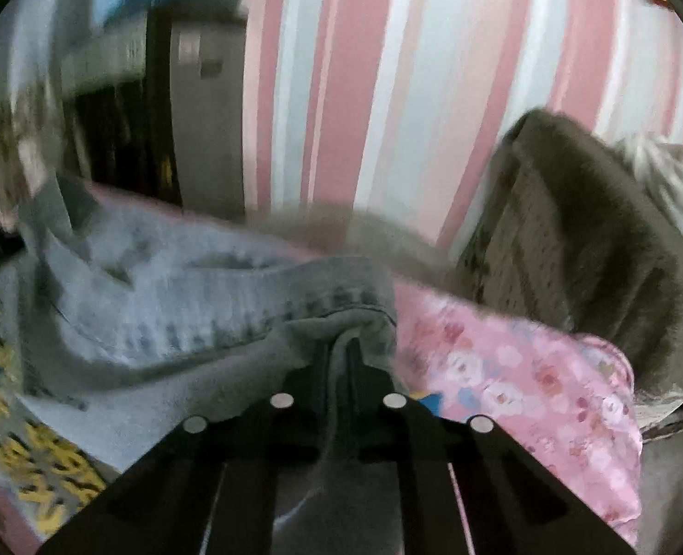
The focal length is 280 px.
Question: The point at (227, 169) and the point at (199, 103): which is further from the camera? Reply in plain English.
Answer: the point at (227, 169)

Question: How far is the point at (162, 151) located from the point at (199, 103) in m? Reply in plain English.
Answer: Somewhere around 0.132 meters.

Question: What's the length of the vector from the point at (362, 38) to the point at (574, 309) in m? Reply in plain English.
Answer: About 0.627 meters, straight-line.

